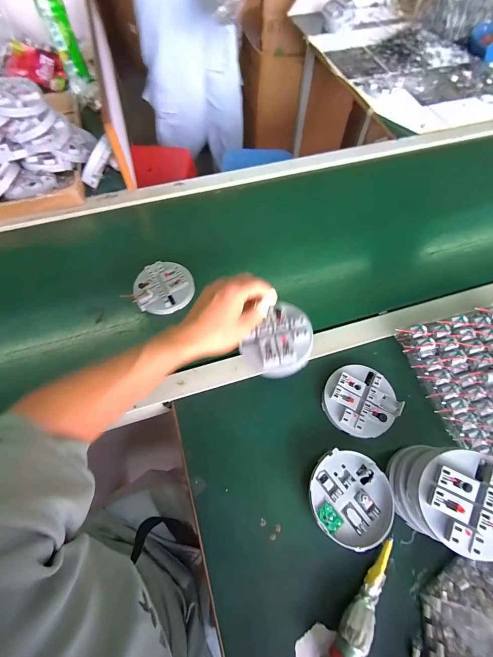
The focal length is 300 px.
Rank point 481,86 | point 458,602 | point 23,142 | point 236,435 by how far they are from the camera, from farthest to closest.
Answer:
1. point 481,86
2. point 23,142
3. point 236,435
4. point 458,602

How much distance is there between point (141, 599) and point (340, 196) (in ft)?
2.837

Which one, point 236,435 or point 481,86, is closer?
point 236,435

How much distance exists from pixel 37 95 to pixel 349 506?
873 millimetres

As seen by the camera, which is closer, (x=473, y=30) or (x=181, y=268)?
(x=181, y=268)

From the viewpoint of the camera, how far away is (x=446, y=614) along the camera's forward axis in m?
0.330

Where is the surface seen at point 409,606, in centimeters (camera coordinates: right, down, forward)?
(19.1, 32.6, 34.8)

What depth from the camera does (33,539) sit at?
167 millimetres

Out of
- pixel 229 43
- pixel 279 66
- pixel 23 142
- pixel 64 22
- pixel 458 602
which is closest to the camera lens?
pixel 458 602

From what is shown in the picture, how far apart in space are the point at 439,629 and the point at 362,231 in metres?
0.753

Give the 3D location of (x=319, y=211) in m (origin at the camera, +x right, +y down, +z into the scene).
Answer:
(0.204, -0.327, 0.830)

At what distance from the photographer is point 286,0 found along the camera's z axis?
1102mm

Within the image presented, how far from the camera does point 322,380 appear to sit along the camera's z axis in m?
0.478

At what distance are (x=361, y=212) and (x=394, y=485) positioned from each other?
0.652m

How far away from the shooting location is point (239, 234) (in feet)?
2.928

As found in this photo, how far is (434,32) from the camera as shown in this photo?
0.963 meters

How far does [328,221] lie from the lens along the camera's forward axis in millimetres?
828

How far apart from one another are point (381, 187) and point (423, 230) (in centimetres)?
14.9

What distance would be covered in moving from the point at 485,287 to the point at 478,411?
9.72 inches

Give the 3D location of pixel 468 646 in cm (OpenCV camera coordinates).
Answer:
(23.2, 33.3, 31.1)

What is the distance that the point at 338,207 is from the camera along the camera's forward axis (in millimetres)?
805

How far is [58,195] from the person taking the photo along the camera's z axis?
58.3 centimetres
